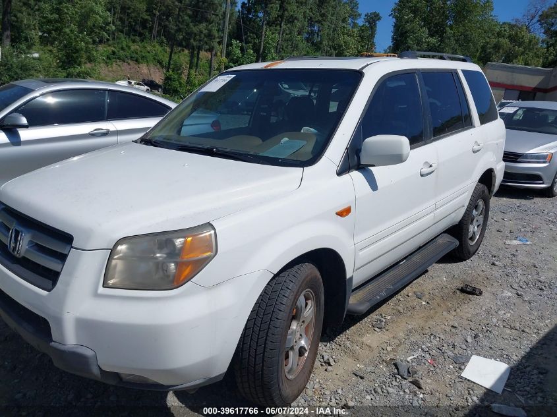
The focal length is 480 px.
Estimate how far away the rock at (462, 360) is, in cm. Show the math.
Edges: (452, 359), (470, 359)
Real size ≈ 12.5 cm
Size in the image = 470 - 452 = 18 px
Distance from the camera = focal length × real size / size in the image = 480 × 12.5 / 18 = 333.3 cm
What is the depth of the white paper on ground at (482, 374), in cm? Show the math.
Edges: (467, 363), (506, 380)
Real size ≈ 28.3 cm
Size in the image = √((506 - 467)² + (380 - 363)²) = 43 px
Distance from the camera = focal length × real size / size in the image = 480 × 28.3 / 43 = 315.9 cm
